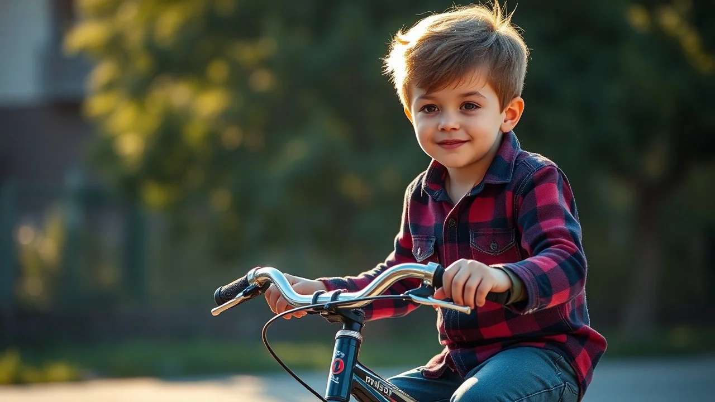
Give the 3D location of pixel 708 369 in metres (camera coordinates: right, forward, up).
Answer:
(3.14, 17.12, -1.51)

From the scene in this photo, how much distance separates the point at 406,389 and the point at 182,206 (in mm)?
17241

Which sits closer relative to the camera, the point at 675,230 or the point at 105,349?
the point at 105,349

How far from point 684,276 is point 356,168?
700cm

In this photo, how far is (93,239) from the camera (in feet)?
72.2

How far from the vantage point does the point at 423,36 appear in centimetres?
491

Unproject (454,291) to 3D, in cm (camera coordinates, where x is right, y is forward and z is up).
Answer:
(20, 382, -18)

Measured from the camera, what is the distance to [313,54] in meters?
20.2

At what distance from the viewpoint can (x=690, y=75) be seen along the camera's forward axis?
70.6ft

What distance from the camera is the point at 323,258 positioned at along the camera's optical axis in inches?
870

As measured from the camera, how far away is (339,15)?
20297mm

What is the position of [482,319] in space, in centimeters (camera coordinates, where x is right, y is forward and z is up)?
(32, 488, -30)

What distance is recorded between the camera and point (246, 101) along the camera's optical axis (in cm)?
2066

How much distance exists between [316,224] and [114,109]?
3.53 metres

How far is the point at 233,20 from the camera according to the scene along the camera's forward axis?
21.5 m

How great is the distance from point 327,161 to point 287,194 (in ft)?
1.88

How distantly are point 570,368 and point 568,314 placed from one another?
136mm

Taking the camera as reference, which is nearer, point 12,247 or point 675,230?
point 12,247

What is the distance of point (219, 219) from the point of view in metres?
21.8

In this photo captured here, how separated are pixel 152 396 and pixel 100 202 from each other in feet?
28.5
